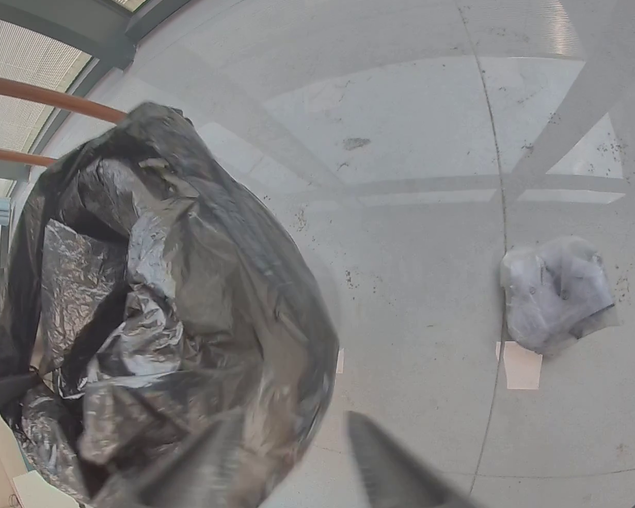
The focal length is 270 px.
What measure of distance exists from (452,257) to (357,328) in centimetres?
13.4

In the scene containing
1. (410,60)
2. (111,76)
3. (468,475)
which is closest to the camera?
(468,475)

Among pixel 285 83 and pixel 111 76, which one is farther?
pixel 111 76

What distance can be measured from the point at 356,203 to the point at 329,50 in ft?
0.801

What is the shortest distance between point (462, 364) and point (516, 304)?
0.088 m

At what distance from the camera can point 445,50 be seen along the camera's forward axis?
0.933 feet

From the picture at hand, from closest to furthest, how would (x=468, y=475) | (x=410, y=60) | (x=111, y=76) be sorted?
(x=468, y=475)
(x=410, y=60)
(x=111, y=76)

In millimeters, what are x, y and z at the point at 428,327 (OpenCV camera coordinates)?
(123, 78, 278)

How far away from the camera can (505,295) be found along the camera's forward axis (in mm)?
249

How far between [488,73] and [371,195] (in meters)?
0.216

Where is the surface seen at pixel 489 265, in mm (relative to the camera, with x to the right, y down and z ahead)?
(182, 9, 258)

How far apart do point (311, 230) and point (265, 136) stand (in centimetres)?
16.5

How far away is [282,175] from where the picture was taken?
363 mm

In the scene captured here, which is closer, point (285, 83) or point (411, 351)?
point (411, 351)

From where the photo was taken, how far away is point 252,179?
382 mm

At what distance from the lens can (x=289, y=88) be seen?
36.9 centimetres

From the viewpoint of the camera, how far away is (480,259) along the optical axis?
0.262 m

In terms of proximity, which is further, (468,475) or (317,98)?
(317,98)

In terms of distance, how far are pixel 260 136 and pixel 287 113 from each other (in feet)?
0.174

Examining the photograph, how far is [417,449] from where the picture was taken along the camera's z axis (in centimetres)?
26.7

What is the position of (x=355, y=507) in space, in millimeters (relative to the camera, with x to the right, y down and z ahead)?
(63, 356, 283)

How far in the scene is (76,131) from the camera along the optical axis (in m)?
0.755

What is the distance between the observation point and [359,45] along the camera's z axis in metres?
0.330
